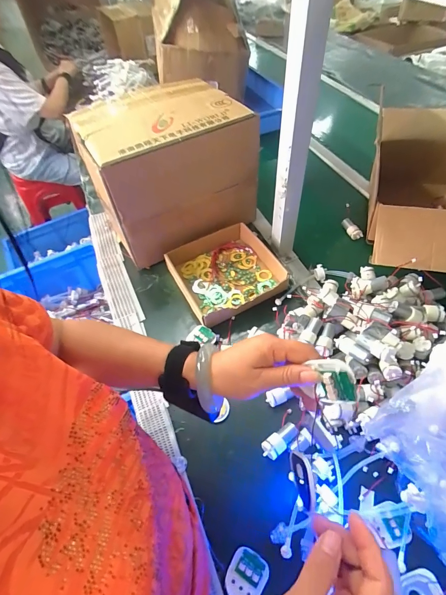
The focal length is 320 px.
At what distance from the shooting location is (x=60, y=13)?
163.4 centimetres

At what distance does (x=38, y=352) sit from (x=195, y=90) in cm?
72.4

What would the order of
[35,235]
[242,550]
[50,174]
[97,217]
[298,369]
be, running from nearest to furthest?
[298,369]
[242,550]
[97,217]
[35,235]
[50,174]

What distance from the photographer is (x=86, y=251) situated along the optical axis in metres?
0.96

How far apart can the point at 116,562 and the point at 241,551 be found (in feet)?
1.02

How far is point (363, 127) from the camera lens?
1.35 m

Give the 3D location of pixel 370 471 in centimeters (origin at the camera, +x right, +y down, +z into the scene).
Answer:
(22.9, 26.9, 49.4)

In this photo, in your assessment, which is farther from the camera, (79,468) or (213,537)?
(213,537)

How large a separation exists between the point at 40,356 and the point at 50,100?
66.89 inches

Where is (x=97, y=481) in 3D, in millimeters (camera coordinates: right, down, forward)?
(-93, 136, 236)

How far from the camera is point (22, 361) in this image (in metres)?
0.22

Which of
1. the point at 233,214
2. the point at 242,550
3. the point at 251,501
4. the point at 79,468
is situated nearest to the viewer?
the point at 79,468

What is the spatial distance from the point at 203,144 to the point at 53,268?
57.5cm

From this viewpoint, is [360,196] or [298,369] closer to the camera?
[298,369]

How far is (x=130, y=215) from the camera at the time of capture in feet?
2.18

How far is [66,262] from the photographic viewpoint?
947 millimetres

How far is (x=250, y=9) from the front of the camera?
2.00 m

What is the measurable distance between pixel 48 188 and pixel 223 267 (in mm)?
1418

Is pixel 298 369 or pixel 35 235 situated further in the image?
pixel 35 235

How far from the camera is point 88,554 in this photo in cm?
20.9

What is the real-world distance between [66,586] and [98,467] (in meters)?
0.07

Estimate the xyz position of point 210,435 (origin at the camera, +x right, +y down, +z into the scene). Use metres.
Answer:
(-0.022, 0.242, 0.560)

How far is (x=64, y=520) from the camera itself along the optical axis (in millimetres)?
213
